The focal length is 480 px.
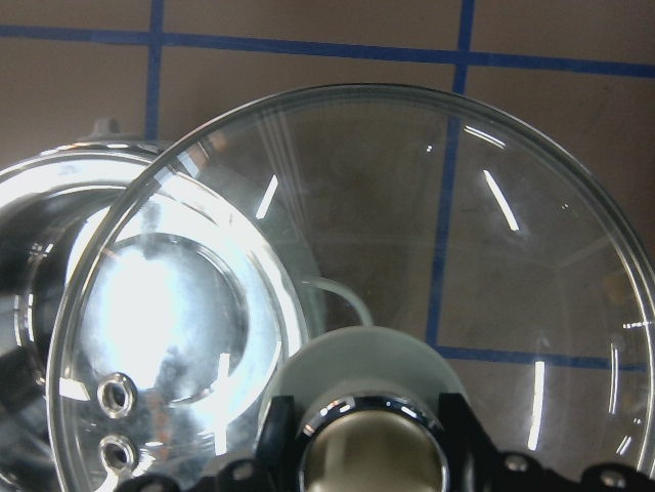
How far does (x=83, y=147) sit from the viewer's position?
0.870 ft

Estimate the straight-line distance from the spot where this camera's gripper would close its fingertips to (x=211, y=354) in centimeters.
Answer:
12.5

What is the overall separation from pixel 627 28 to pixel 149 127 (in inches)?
15.00

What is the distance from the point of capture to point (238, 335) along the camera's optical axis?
264mm

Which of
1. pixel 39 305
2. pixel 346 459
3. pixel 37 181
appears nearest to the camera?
pixel 346 459

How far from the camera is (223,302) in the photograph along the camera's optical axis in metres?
0.26

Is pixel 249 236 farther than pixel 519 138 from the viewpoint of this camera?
Yes

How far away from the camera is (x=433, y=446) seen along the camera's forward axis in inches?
5.04

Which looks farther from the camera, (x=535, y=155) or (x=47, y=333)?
(x=47, y=333)

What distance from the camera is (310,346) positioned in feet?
0.53

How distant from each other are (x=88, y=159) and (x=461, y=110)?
196mm

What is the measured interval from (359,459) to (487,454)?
3.3 cm

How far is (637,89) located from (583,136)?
54mm

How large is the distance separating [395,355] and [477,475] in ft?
0.16

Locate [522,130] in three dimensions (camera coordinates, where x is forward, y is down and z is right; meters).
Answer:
(0.200, -0.049, 0.081)

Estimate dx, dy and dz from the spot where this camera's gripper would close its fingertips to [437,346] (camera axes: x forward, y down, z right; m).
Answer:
(0.243, 0.028, 0.080)

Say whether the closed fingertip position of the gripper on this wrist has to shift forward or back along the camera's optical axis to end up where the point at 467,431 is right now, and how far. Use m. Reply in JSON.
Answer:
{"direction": "back", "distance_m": 0.032}

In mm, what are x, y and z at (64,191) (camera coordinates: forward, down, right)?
(273, -32, -152)

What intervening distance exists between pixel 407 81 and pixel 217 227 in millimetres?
218

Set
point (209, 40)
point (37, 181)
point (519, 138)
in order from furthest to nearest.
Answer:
point (209, 40)
point (37, 181)
point (519, 138)

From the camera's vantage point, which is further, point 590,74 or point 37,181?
point 590,74

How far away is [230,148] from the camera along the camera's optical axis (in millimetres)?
212

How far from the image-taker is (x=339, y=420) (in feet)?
0.42

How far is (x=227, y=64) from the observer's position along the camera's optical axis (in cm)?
37.4

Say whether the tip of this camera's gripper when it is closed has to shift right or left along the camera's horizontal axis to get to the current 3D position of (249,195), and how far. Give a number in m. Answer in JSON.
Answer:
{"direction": "left", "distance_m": 0.051}

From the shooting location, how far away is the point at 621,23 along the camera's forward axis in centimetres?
36.4

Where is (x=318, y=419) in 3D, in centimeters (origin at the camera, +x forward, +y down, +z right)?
(13.1, 4.8, -0.3)
